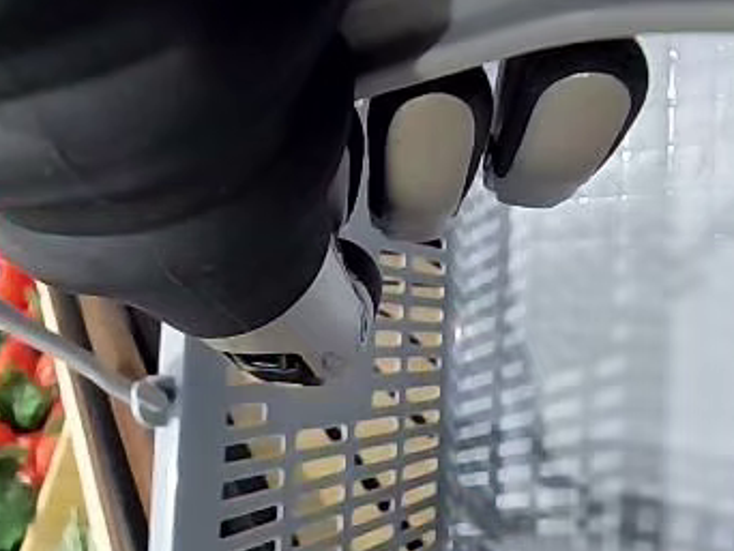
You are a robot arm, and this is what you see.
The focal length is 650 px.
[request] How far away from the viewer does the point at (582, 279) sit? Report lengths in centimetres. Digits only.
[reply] 34.1
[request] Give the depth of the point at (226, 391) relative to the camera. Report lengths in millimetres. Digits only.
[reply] 259
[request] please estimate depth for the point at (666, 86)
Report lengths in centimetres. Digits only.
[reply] 31.5
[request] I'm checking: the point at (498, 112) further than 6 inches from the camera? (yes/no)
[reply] no
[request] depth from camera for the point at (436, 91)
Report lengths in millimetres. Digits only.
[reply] 88
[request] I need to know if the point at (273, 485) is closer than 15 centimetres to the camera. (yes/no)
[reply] no
